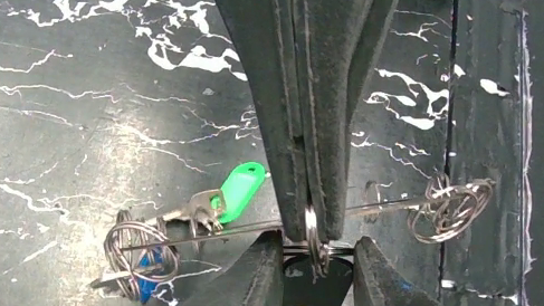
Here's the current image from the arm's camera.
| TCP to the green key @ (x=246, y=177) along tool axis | 11.0 cm |
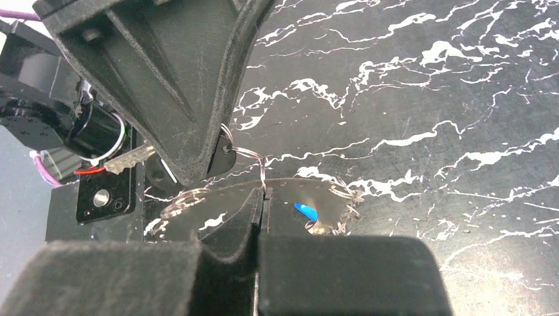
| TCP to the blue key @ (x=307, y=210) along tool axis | 5.6 cm |
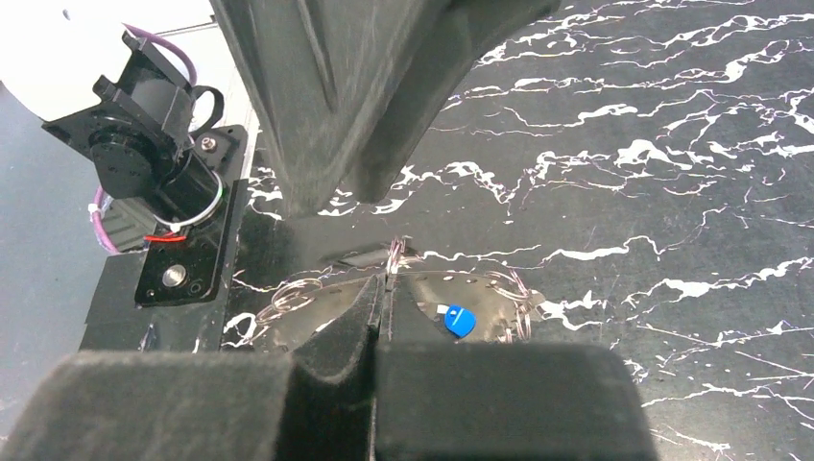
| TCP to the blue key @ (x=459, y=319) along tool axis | 6.2 cm |
